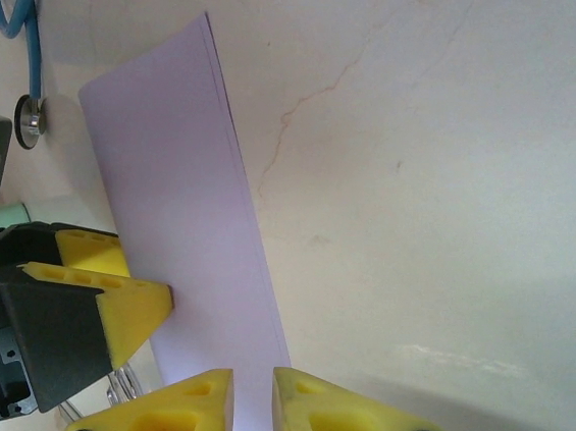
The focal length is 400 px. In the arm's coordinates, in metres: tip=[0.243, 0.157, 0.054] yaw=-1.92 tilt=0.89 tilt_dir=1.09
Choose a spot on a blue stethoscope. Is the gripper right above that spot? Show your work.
Blue stethoscope: pixel (29, 114)
Spot straight below the gripper: (366, 324)
Gap right in the picture ≈ -0.330 m
Gap up in the picture ≈ 0.048 m
Picture right, in the arm's axes = (cos(yaw), sin(yaw)) = (cos(-1.92), sin(-1.92)) = (-0.342, -0.940)
Picture up, in the arm's axes = (-sin(yaw), cos(yaw)) = (0.940, -0.342)
Move = gap right * picture right + gap up * picture up = -0.330 * (-0.342, -0.940) + 0.048 * (0.940, -0.342) = (0.158, 0.294) m
Goal = tip + move = (0.243, 0.157) + (0.158, 0.294) = (0.401, 0.451) m
Length of the move = sqrt(0.158^2 + 0.294^2) = 0.334 m
Lined up (within 0.02 m)? 0.334 >= 0.02, so no
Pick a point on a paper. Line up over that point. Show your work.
Paper: pixel (160, 124)
Spot straight below the gripper: (366, 324)
Gap right in the picture ≈ -0.121 m
Gap up in the picture ≈ 0.051 m
Picture right, in the arm's axes = (cos(yaw), sin(yaw)) = (cos(-1.92), sin(-1.92)) = (-0.342, -0.940)
Picture up, in the arm's axes = (-sin(yaw), cos(yaw)) = (0.940, -0.342)
Move = gap right * picture right + gap up * picture up = -0.121 * (-0.342, -0.940) + 0.051 * (0.940, -0.342) = (0.089, 0.096) m
Goal = tip + move = (0.243, 0.157) + (0.089, 0.096) = (0.332, 0.253) m
Length of the move = sqrt(0.089^2 + 0.096^2) = 0.131 m
Lined up to begin with (within 0.02 m)? 0.131 >= 0.02, so no
